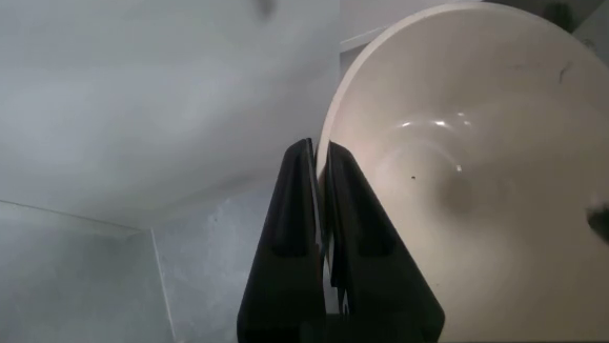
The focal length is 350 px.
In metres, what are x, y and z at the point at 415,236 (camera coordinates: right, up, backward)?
(0.057, -0.033, -0.180)

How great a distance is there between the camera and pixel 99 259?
1.701 ft

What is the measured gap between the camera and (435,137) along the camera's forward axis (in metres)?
0.18

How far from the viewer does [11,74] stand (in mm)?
216

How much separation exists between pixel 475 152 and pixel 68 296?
50.9 centimetres

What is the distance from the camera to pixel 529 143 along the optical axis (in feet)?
0.57

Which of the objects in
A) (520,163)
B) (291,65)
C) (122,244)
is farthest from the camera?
(122,244)

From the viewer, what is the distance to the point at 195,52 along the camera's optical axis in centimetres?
26.4

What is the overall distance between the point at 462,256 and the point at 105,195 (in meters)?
0.42

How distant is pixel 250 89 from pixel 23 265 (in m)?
0.34

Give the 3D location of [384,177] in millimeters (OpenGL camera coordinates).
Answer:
(41, -3, -179)

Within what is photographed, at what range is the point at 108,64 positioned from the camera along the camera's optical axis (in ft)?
0.79

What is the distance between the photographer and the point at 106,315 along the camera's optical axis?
0.50 meters

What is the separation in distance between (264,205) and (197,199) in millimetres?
152

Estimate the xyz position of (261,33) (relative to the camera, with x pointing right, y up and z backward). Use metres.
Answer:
(-0.035, 0.111, -0.274)

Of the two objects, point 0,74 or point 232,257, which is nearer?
point 0,74

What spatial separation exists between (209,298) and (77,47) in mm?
557

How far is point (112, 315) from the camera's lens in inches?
20.08

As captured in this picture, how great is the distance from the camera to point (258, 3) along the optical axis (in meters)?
0.24

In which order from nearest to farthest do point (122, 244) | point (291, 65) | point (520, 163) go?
point (520, 163)
point (291, 65)
point (122, 244)

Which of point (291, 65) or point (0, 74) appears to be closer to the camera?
point (0, 74)

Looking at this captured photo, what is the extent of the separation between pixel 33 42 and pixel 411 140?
0.23m

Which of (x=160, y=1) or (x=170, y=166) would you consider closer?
(x=160, y=1)
